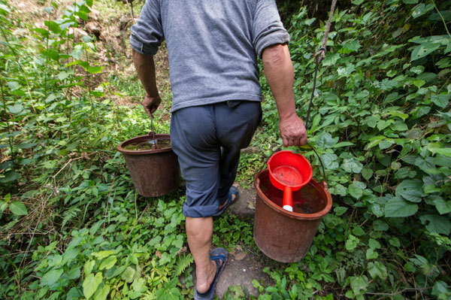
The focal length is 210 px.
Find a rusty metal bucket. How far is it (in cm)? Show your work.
Location: (286, 223)
Opposite edges: (269, 256), (312, 179)
Size in the image = √((312 − 269)² + (256 − 179)²) = 88 px
True size ≈ 32.9 cm
Depth = focal length × true size ÷ size in the image = 210 × 32.9 ÷ 88 = 78.5 cm
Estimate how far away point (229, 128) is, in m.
0.702
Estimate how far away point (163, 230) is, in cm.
101.5
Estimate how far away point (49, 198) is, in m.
1.050
